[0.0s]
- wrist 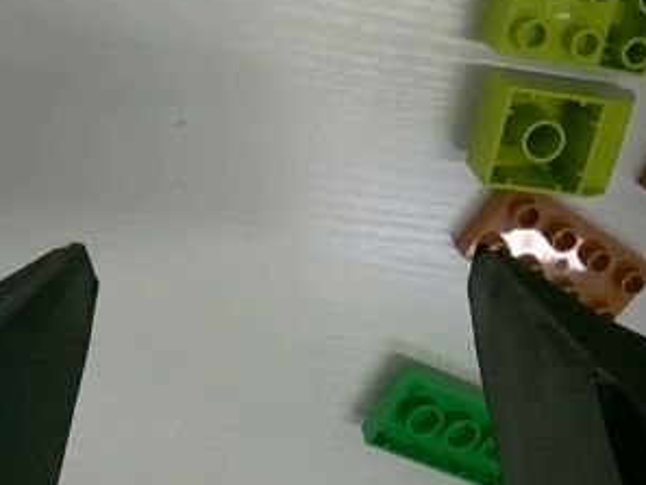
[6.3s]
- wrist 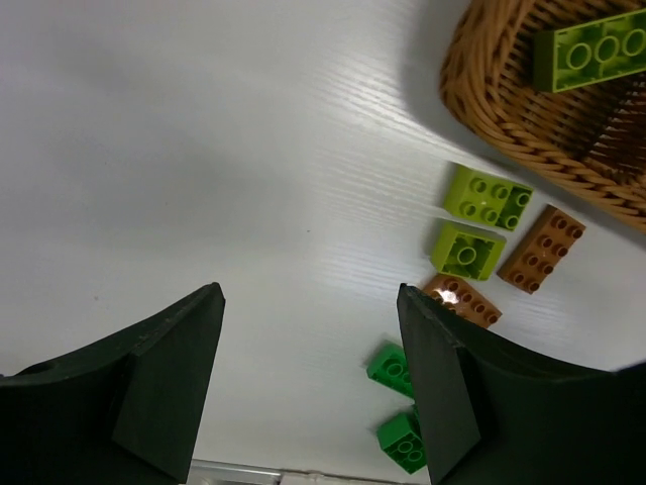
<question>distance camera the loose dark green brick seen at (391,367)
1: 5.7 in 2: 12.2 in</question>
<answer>2: 12.2 in</answer>
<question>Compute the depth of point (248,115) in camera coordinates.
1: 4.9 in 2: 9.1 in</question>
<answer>2: 9.1 in</answer>
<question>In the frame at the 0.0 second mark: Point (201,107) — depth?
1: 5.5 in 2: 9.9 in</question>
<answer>2: 9.9 in</answer>
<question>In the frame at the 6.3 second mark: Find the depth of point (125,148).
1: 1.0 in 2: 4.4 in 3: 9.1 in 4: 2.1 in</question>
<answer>3: 9.1 in</answer>
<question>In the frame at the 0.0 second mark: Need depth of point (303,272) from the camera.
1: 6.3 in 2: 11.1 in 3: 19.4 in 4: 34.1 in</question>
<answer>2: 11.1 in</answer>
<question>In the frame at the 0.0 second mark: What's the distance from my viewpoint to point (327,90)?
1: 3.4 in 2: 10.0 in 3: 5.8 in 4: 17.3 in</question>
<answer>2: 10.0 in</answer>
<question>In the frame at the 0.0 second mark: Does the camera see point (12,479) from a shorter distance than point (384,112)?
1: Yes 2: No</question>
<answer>1: Yes</answer>
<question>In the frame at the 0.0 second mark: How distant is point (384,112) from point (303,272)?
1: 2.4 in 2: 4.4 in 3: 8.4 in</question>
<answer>1: 2.4 in</answer>
